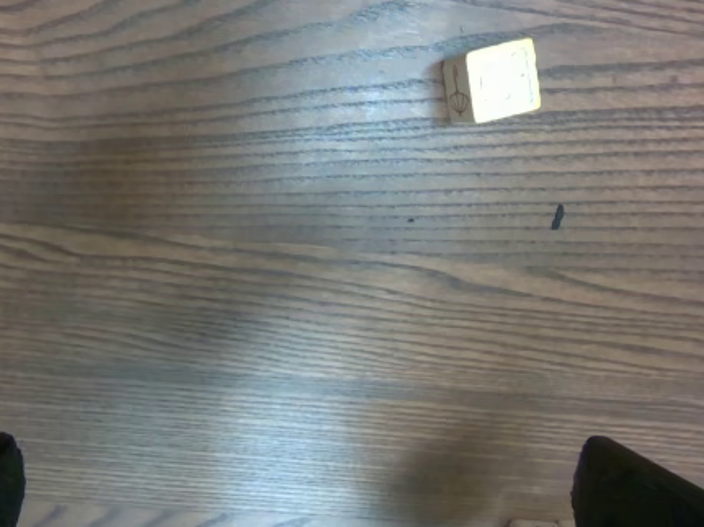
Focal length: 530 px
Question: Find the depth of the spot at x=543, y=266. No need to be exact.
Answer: 295 mm

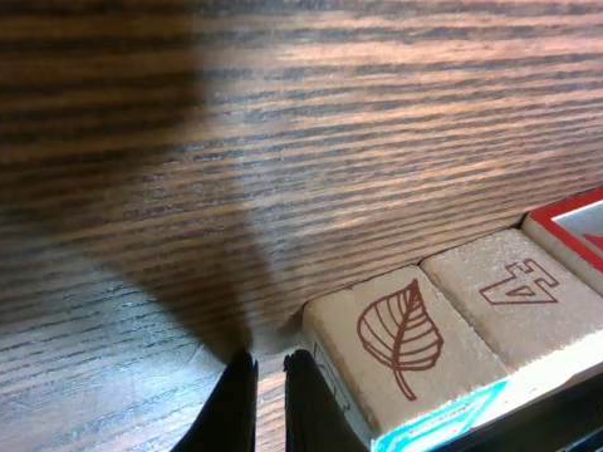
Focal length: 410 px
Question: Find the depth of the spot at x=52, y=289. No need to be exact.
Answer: 58 mm

